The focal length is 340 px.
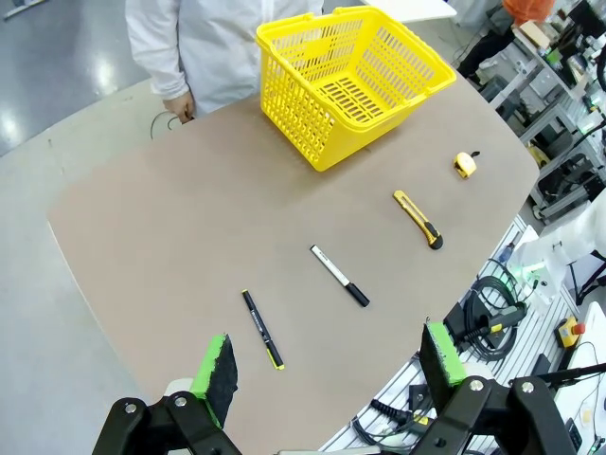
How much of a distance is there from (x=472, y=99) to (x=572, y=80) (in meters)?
1.138

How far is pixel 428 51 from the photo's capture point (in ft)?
2.039

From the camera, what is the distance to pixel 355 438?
600mm

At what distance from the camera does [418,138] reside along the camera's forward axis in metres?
0.771

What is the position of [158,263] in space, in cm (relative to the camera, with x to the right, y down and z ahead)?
(-22.5, 5.0, 50.4)

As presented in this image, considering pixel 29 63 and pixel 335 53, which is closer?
pixel 335 53

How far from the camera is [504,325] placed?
2.487ft

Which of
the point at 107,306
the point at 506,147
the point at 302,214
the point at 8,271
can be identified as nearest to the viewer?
the point at 107,306

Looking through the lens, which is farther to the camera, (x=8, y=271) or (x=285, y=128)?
(x=8, y=271)

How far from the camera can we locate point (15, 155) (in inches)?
51.17

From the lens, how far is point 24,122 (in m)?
1.383

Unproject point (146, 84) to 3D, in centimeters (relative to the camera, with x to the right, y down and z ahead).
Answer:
(-88.2, -82.7, 168.0)

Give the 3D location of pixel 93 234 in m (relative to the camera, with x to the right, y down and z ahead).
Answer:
(-0.341, 0.006, 0.488)

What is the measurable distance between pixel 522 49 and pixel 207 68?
3.158 meters

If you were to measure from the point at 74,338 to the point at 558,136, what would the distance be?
3376 mm

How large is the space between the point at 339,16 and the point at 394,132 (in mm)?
293

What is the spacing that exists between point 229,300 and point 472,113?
33.97 inches

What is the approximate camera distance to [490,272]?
0.868m

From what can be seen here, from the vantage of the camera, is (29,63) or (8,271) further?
(29,63)

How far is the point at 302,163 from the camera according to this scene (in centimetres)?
64.6

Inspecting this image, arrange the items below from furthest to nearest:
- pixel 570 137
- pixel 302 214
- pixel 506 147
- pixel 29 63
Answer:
pixel 570 137 → pixel 29 63 → pixel 506 147 → pixel 302 214

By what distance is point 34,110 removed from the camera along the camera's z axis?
142.7 cm

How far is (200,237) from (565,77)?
2.029 m
